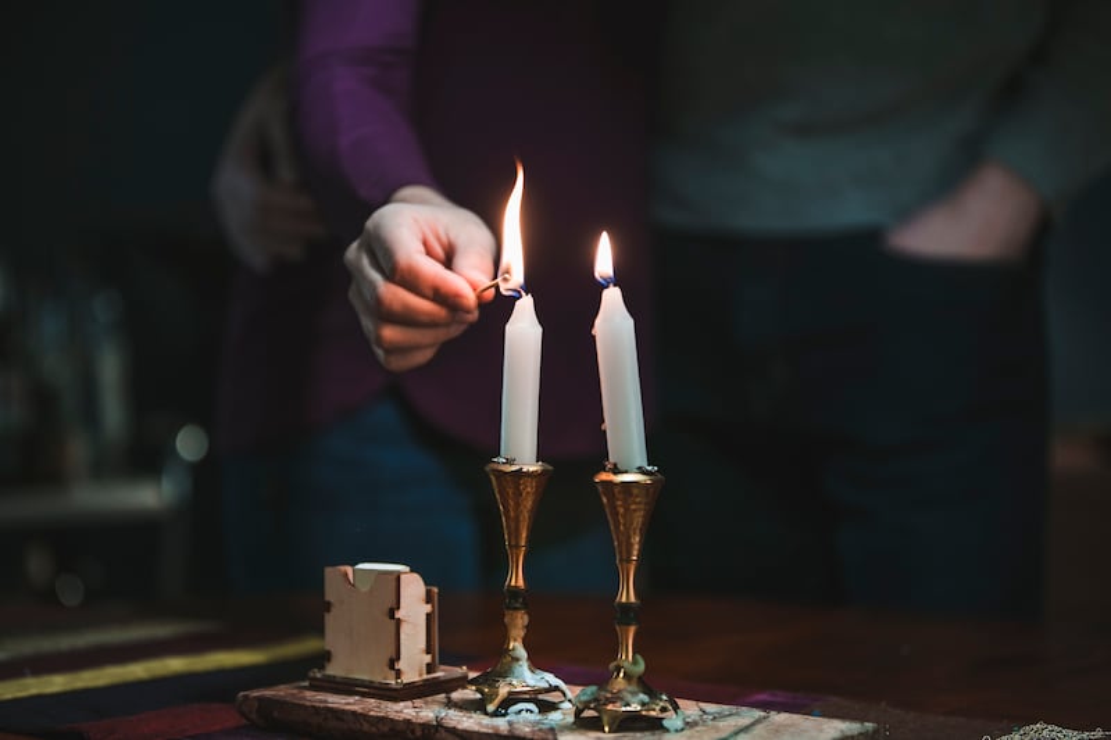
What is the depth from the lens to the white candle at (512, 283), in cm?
161.4
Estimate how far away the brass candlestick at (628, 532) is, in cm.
157.3
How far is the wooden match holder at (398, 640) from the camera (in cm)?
166.2
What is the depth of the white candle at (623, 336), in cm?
157.3
